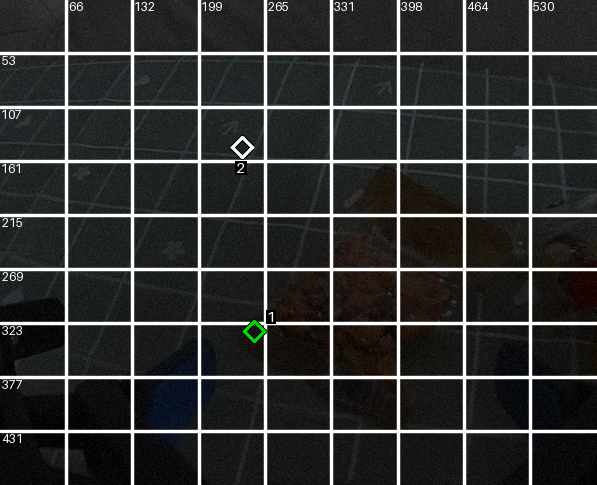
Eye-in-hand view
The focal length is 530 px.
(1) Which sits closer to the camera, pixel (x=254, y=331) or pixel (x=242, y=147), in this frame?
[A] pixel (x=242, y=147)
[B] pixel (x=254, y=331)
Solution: B
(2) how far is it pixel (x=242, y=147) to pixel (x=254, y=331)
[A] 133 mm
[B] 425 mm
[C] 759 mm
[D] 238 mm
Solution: A
